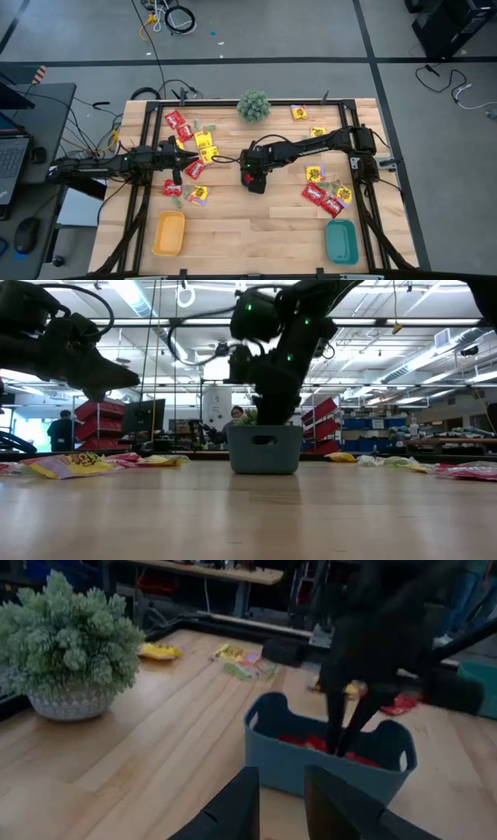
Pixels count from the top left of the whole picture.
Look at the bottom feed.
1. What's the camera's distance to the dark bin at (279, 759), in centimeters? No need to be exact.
approximately 31 centimeters
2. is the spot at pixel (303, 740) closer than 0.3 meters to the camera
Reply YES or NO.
NO
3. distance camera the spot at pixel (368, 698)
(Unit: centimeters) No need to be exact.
approximately 29 centimeters
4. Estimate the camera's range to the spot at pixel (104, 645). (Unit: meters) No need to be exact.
approximately 0.34 meters
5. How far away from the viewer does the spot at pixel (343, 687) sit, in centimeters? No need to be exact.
approximately 29 centimeters
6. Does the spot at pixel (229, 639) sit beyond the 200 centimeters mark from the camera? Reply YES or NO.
NO
